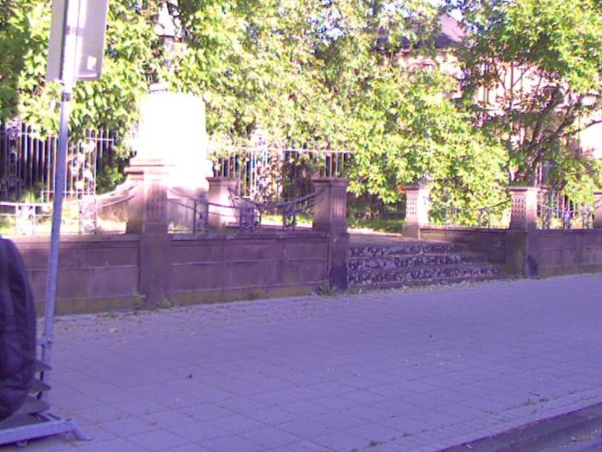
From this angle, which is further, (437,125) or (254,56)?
(254,56)

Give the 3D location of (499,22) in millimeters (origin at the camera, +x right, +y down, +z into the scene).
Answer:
(4304, -4288, 19329)

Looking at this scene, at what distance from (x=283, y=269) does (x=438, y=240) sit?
5.14 meters

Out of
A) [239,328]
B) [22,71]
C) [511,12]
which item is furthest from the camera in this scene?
[511,12]

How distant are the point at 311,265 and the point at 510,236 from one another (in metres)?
5.22

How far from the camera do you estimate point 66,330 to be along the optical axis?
7671 millimetres

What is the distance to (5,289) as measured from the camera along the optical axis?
8131 millimetres

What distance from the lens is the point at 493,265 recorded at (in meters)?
14.8

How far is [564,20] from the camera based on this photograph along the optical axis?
17.7 meters

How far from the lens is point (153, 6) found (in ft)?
31.2

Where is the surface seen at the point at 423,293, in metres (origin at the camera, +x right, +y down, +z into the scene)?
(1.60, 0.85, 11.66)

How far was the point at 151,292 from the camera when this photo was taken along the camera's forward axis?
30.6 ft

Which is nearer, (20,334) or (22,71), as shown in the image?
(20,334)

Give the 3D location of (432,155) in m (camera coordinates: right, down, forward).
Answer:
(2.78, -1.45, 18.87)

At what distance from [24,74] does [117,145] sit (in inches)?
512

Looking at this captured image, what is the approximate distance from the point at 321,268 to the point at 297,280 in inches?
17.7

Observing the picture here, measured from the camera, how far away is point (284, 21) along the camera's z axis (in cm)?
3421

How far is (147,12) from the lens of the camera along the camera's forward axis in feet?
31.5

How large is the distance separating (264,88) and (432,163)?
45.7ft

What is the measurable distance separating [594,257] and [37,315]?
1149cm

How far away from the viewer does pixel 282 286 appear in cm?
1084

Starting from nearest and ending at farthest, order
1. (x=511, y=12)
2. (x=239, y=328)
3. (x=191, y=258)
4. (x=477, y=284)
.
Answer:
1. (x=239, y=328)
2. (x=191, y=258)
3. (x=477, y=284)
4. (x=511, y=12)

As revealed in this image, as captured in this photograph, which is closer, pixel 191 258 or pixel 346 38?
pixel 191 258
